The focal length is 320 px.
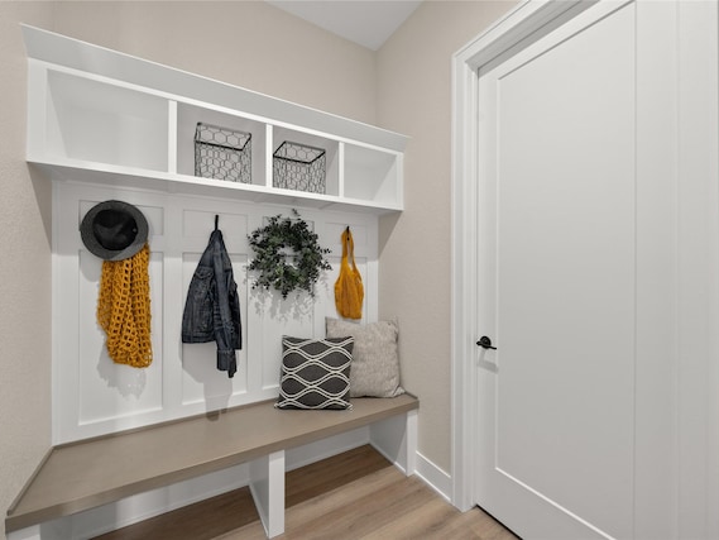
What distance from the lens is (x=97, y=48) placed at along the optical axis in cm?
123

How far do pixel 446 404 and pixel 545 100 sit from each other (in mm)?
1496

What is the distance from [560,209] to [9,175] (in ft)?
6.33

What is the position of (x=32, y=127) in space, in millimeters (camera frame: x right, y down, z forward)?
(-1178, -514, 1181)

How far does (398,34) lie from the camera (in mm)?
2043

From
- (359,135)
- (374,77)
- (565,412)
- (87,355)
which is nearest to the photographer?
(565,412)

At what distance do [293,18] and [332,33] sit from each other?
0.27 m

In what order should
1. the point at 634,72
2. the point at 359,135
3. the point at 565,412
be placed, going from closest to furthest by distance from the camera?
the point at 634,72 < the point at 565,412 < the point at 359,135

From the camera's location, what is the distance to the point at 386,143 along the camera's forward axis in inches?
77.1

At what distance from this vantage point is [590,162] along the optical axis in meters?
1.18

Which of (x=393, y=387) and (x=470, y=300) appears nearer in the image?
(x=470, y=300)

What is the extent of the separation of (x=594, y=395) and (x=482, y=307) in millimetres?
563

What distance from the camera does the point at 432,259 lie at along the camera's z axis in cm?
179

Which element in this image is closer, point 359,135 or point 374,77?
point 359,135

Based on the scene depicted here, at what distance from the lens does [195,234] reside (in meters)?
1.70

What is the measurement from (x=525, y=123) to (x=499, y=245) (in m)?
0.54

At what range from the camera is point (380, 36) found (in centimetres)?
213

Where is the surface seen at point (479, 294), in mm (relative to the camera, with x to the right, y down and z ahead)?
(601, 120, 1599)

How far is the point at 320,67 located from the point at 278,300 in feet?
4.93

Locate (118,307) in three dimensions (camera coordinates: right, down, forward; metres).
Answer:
(-1.07, 0.17, 1.44)

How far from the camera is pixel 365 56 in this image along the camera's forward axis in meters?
2.25

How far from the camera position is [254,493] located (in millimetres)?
1668

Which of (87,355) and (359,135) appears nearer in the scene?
(87,355)
